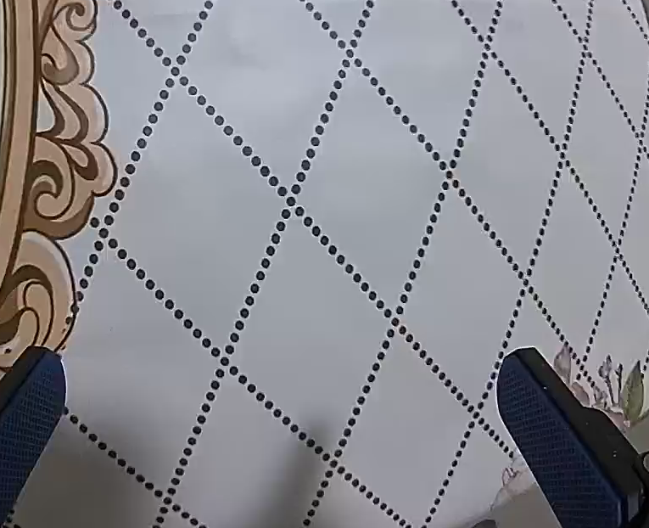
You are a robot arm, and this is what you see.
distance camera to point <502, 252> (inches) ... 9
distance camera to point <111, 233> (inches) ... 7
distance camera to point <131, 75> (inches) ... 7
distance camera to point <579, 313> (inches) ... 9
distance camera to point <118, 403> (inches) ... 7
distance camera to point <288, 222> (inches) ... 7
